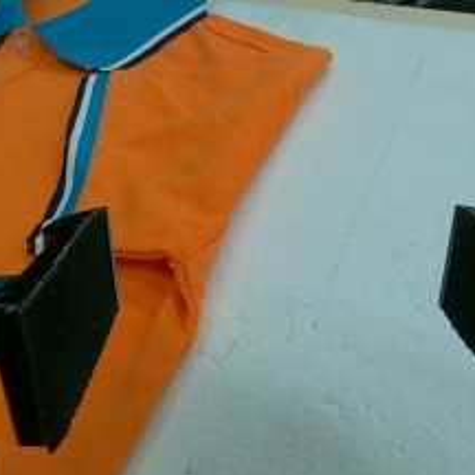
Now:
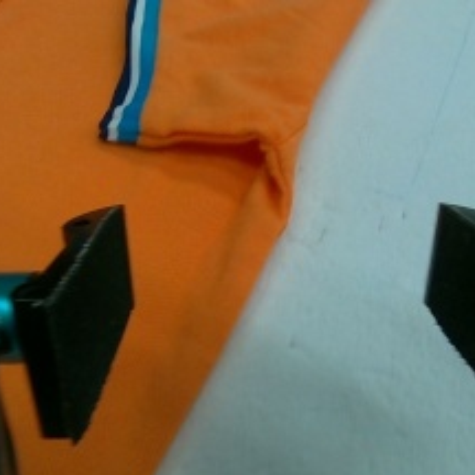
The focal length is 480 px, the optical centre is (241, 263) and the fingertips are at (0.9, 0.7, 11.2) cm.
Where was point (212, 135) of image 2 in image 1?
[127, 252]
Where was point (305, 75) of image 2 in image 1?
[225, 184]
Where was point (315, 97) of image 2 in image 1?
[232, 208]
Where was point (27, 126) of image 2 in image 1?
out of view
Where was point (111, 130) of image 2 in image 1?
[37, 245]
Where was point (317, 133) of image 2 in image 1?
[233, 243]
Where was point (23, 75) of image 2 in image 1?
out of view
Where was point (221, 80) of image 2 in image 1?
[146, 189]
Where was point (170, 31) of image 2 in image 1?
[106, 139]
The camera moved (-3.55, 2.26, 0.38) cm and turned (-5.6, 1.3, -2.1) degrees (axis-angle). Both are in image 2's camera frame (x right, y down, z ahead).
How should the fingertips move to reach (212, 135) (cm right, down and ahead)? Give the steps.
Match in image 1: (127, 252)
Lens distortion: small
Without the rotation = (127, 252) rotated by (5.6, -1.3, 2.1) degrees = (116, 200)
Parallax in x = 116 − 212 = -96 px
Pixels from centre = 116 − 241 = -125 px
Depth = (focal length × move right − pixels from centre × move ahead) / parallax = (480 × (-3.55) − (-125) × 0.38) / (-96) = (-1704 − (-47.5)) / (-96) = -1656.5 / (-96) = 17.3 cm
Right of the camera = (x − centre x) × depth / focal length = (212 − 241) × 17.3 / 480 = -1.0 cm
Down from the camera = (y − centre y) × depth / focal length = (135 − 263) × 17.3 / 480 = -4.6 cm
Offset = (right, down, depth) − fingertips = (-1.0, -4.6, 17.3) − (0.9, 0.7, 11.2) = (-1.9, -5.3, 6.1) cm
Between the fingers? no
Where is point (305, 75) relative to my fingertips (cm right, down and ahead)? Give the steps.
Match in image 1: (225, 184)
Lens distortion: small
Without the rotation = (225, 184) rotated by (5.6, -1.3, 2.1) degrees = (217, 134)
Parallax in x = 217 − 305 = -88 px
Pixels from centre = 217 − 241 = -24 px
Depth = (focal length × move right − pixels from centre × move ahead) / parallax = (480 × (-3.55) − (-24) × 0.38) / (-88) = (-1704 − (-9.12)) / (-88) = -1694.88 / (-88) = 19.3 cm
Right of the camera = (x − centre x) × depth / focal length = (305 − 241) × 19.3 / 480 = 2.6 cm
Down from the camera = (y − centre y) × depth / focal length = (75 − 263) × 19.3 / 480 = -7.6 cm
Offset = (right, down, depth) − fingertips = (2.6, -7.6, 19.3) − (0.9, 0.7, 11.2) = (1.7, -8.3, 8.1) cm
Between the fingers? no
